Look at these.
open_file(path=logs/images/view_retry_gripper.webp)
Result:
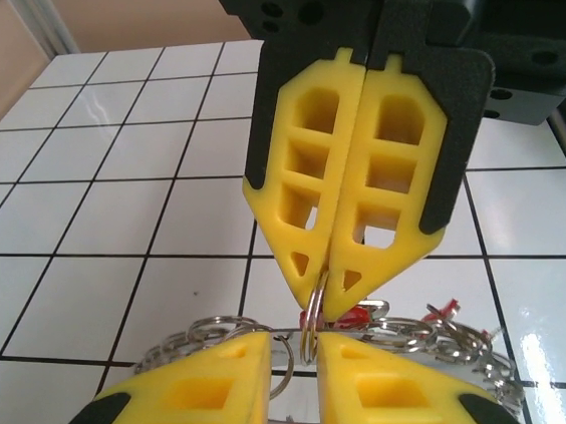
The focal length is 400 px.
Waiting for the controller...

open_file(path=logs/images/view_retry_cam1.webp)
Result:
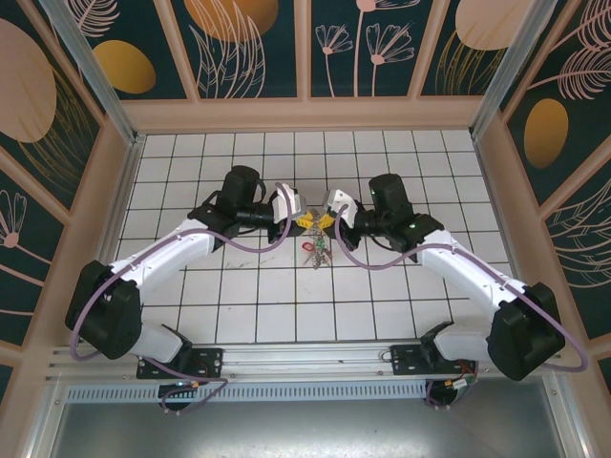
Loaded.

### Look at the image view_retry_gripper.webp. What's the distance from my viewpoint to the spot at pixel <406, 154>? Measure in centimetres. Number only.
9.0

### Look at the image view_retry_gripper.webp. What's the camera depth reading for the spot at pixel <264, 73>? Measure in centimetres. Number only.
9.9

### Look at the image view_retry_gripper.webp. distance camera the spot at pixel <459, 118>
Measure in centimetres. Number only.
8.5

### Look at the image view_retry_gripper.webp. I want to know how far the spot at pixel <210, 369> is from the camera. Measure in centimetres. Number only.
7.3

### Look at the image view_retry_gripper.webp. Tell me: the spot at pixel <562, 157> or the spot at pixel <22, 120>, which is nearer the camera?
spot at pixel <562, 157>

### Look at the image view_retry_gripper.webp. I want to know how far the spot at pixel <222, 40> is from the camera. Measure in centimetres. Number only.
67.1

